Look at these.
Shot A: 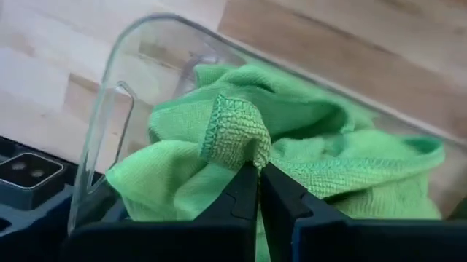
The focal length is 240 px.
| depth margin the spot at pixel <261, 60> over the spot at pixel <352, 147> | 9 cm |
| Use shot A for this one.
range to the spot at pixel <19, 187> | 21 cm |
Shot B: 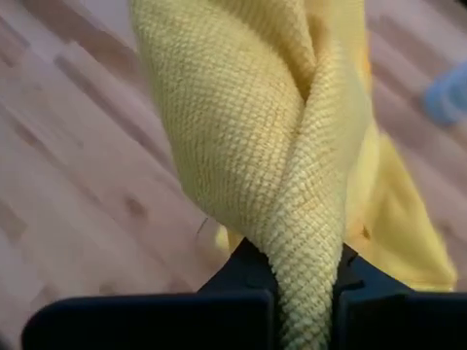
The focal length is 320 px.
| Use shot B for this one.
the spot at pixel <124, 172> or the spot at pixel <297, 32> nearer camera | the spot at pixel <297, 32> |
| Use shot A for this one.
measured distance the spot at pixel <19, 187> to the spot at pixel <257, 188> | 24 cm |
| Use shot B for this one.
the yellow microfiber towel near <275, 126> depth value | 9 cm |
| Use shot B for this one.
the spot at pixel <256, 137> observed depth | 8 cm |
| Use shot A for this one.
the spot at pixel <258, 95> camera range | 16 cm |
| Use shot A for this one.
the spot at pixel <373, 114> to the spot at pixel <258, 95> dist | 14 cm |
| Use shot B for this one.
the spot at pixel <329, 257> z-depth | 7 cm |
